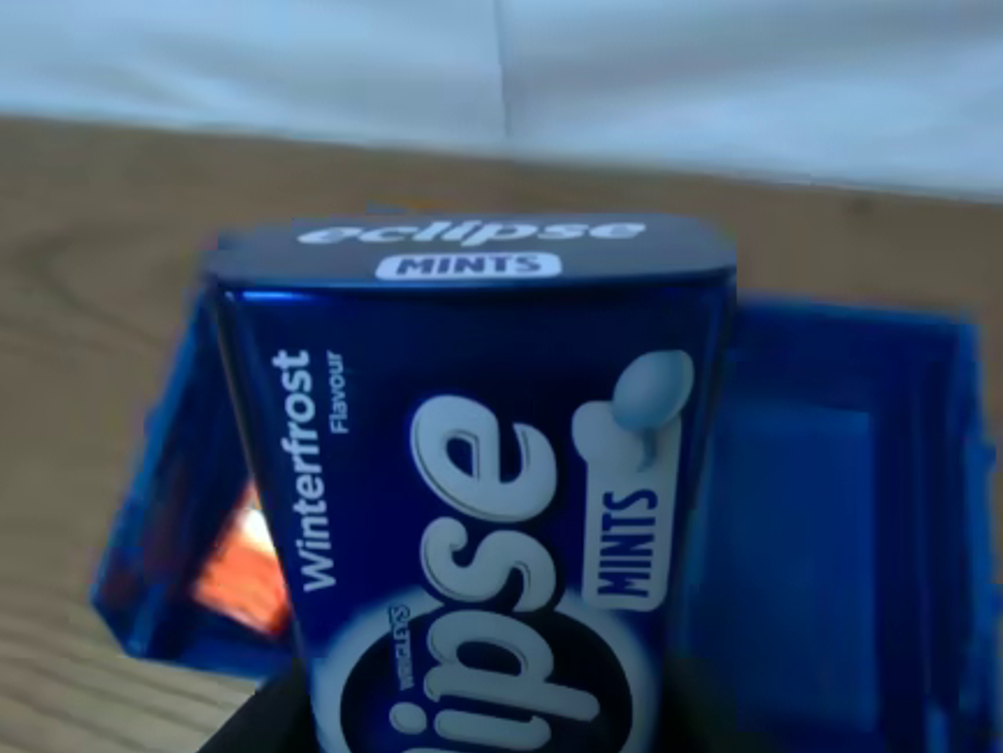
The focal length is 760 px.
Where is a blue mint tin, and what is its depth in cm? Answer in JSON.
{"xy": [466, 476], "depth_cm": 5.8}
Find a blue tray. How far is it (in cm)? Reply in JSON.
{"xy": [862, 524], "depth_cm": 32.9}
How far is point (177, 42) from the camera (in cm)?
37.7
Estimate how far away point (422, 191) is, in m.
0.414
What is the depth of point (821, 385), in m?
0.333
